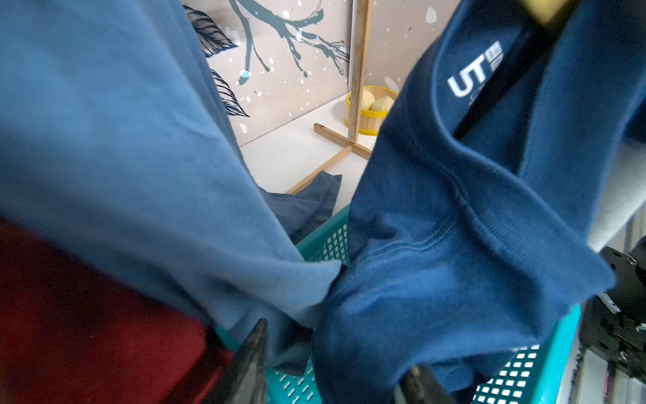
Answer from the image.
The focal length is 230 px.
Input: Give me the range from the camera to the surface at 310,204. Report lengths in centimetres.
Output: approximately 45.8 cm
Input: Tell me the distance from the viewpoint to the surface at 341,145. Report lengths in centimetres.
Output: approximately 61.5 cm
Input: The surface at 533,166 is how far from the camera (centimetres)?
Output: approximately 9.5 cm
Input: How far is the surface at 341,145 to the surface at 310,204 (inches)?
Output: approximately 8.9 in
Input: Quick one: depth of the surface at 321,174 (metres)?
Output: approximately 0.527 m
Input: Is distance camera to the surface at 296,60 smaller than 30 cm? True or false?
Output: false
